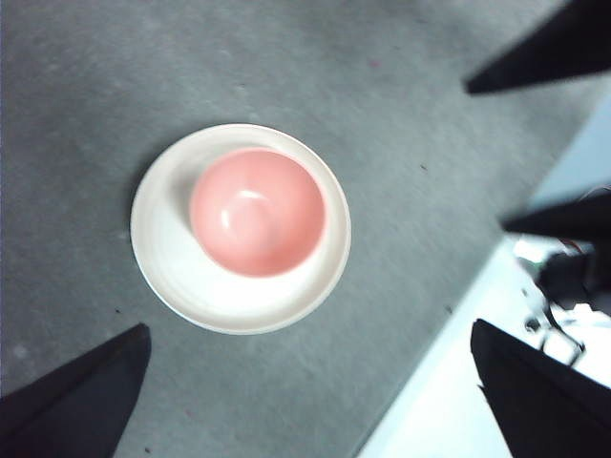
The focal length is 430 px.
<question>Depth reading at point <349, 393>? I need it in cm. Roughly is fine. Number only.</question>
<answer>43</answer>
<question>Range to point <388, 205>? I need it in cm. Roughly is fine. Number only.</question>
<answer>48</answer>
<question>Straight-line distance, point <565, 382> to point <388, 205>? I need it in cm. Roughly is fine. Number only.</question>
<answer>40</answer>
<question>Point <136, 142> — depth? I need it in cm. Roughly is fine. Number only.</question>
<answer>43</answer>
